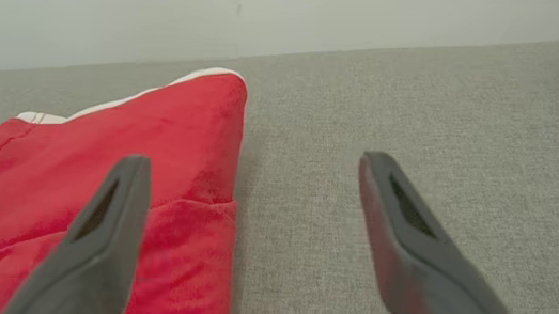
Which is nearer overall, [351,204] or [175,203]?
[175,203]

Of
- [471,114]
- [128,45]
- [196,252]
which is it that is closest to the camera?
[196,252]

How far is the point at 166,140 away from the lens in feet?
0.786

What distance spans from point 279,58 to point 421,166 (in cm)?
19.7

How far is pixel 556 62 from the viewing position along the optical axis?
39.5cm

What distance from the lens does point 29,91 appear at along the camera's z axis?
43.6 centimetres

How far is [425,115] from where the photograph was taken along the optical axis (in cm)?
33.5

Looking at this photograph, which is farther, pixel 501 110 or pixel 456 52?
pixel 456 52

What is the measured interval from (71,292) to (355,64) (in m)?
0.367

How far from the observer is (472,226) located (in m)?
0.252

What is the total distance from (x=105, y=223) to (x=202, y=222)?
127 millimetres

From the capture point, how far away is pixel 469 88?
1.201 ft

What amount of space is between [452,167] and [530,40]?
374mm

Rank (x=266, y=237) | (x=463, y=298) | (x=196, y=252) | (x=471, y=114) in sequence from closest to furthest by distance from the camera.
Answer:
(x=463, y=298)
(x=196, y=252)
(x=266, y=237)
(x=471, y=114)

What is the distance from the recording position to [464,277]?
80mm

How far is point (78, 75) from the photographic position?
0.462m

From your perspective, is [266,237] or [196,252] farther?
[266,237]

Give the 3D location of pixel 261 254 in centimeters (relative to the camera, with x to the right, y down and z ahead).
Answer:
(-0.9, 4.6, 24.8)

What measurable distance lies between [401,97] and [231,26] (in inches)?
12.36

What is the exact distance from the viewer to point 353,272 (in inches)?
9.27

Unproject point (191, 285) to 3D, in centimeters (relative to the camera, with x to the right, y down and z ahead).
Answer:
(-3.4, 5.0, 20.3)

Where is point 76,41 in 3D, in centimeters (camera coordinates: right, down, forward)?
(-25.4, -14.6, 65.3)

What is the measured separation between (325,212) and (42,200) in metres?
0.133
